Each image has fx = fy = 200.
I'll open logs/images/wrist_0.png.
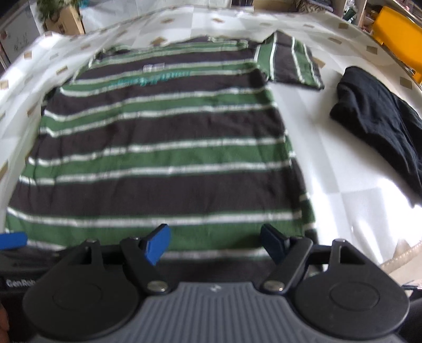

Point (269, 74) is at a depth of 0.26 meters.
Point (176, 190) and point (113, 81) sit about 0.24 meters from each other.
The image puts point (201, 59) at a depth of 0.29 meters.
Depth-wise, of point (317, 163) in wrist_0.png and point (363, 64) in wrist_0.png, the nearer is point (317, 163) in wrist_0.png.
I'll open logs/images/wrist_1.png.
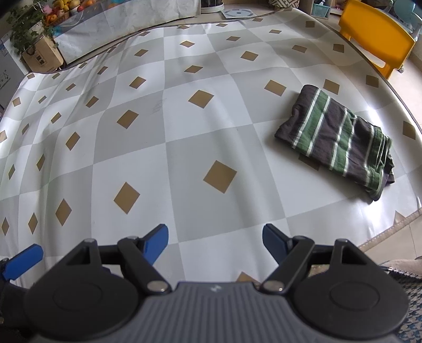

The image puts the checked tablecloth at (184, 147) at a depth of 0.36 meters.
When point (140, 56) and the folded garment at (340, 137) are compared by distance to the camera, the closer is the folded garment at (340, 137).
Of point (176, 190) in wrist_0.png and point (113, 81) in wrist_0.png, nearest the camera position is point (176, 190) in wrist_0.png.
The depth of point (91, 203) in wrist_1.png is 0.33 meters.
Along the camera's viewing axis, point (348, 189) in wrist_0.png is 0.18 meters out.
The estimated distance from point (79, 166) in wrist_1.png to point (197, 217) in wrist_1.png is 0.30 meters.
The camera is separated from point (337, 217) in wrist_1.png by 0.28 meters.
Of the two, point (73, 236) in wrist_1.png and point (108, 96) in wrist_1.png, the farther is point (108, 96) in wrist_1.png.
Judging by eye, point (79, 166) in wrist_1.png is 0.37 meters from the camera.
